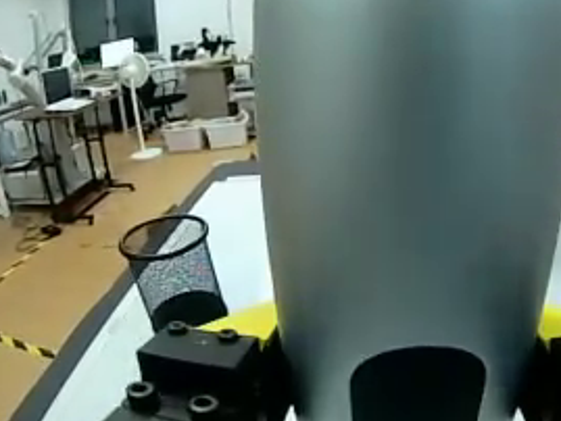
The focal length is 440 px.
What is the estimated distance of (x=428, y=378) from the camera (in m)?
0.072

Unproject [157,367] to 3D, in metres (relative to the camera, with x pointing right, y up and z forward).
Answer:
(-0.027, -0.032, 0.084)

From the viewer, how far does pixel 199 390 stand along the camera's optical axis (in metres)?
0.083

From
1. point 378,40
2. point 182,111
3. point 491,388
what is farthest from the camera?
point 182,111

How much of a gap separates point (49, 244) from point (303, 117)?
288.5 centimetres

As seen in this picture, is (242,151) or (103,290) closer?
(103,290)

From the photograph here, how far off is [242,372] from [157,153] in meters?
4.297

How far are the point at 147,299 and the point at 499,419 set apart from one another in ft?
1.178

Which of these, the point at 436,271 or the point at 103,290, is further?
the point at 103,290

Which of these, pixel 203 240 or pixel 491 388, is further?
pixel 203 240

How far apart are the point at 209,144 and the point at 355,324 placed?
164.65 inches

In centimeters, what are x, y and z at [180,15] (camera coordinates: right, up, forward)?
(-146.9, 249.2, 543.0)

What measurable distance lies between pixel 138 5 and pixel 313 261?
6425 millimetres

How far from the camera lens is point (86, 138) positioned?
331.7 centimetres

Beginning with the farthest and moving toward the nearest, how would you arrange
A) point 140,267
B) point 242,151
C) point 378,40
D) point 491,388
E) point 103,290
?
point 242,151 → point 103,290 → point 140,267 → point 491,388 → point 378,40

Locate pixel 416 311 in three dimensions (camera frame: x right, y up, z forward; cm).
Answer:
(2.1, -1.7, 6.8)

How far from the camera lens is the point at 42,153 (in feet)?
9.091

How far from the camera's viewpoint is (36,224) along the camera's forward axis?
9.383 feet

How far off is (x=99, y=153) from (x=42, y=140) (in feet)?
4.713

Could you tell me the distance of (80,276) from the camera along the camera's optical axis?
7.087ft

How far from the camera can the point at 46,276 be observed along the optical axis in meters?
2.184

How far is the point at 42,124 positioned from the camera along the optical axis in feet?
8.945

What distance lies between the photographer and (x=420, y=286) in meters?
0.066
